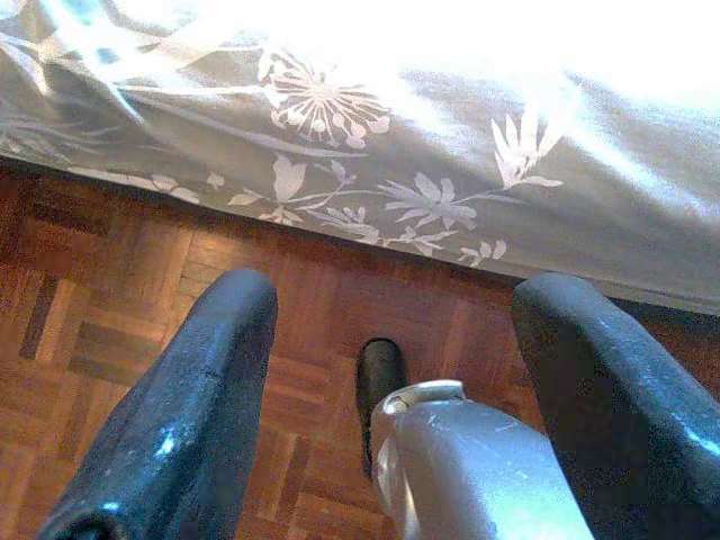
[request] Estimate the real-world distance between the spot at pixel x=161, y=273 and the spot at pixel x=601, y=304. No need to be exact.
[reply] 67 centimetres
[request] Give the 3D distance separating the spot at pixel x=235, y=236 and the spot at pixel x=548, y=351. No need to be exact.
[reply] 62 centimetres
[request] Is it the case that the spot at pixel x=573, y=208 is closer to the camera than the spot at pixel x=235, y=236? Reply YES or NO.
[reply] YES
